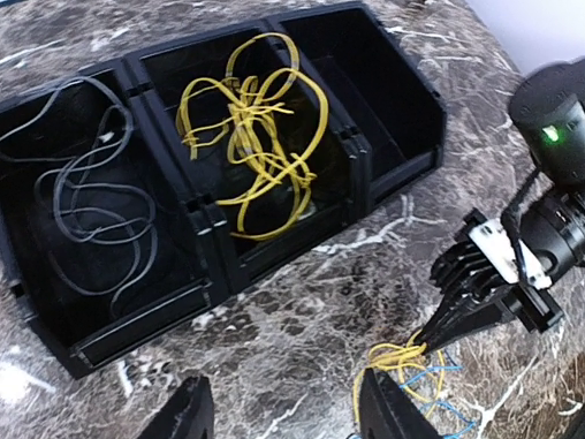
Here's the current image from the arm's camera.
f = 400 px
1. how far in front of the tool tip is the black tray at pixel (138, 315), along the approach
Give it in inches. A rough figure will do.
roughly 4 inches
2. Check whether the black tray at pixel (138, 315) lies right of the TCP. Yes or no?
no
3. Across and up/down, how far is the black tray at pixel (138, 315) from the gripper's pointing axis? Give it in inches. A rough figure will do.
3 inches to the left / 3 inches down
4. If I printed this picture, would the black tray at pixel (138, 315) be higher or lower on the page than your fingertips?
higher
